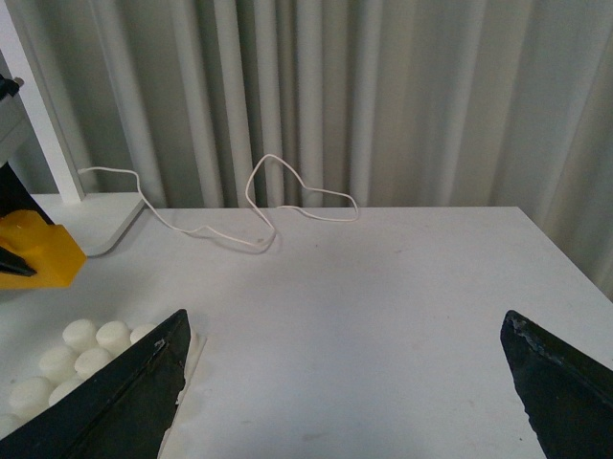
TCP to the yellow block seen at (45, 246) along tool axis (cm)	13.0
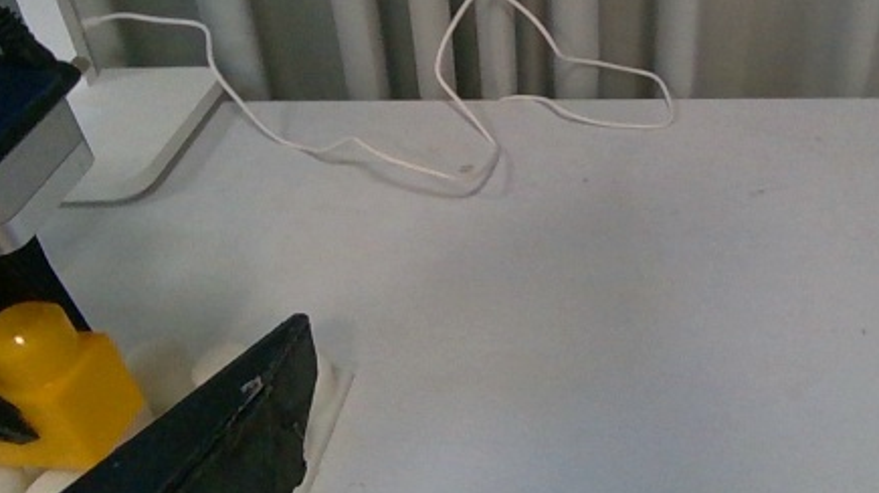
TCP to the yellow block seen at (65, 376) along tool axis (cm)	10.8
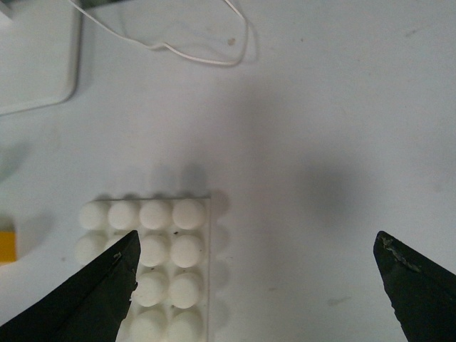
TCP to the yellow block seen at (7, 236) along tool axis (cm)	13.9
